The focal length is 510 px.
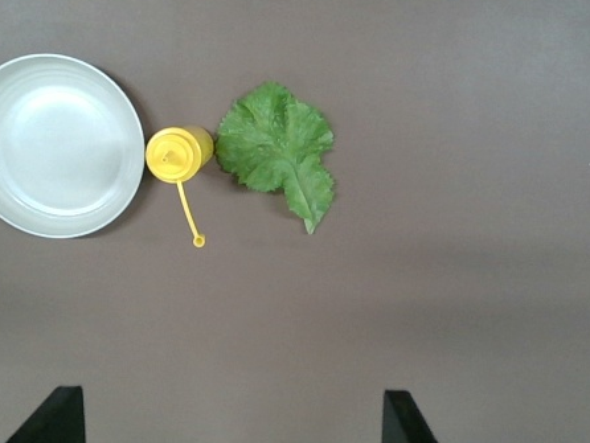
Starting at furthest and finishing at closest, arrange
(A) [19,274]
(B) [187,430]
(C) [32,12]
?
(B) [187,430] > (A) [19,274] > (C) [32,12]

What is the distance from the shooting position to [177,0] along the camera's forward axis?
53.7cm

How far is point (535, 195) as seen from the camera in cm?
60.6

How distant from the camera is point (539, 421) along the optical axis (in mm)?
672

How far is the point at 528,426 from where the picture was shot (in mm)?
672

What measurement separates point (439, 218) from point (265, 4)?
31.1 cm

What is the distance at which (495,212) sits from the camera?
60.8 cm

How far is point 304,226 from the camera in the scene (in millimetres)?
599

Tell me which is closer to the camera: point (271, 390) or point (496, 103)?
point (496, 103)

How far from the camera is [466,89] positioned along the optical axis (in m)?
0.575

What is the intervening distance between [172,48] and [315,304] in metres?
0.337

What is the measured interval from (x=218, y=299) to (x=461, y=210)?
0.995ft

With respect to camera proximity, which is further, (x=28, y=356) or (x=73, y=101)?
(x=28, y=356)

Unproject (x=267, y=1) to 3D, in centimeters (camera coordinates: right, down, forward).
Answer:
(-2.9, -23.5, 54.3)

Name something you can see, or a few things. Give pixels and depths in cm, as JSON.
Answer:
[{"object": "lettuce", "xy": [275, 147], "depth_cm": 56.5}]

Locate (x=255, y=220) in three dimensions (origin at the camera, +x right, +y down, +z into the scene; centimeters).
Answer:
(-4.6, -0.2, 59.4)

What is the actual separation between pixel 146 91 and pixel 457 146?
0.354 metres

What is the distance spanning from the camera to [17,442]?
11.6cm
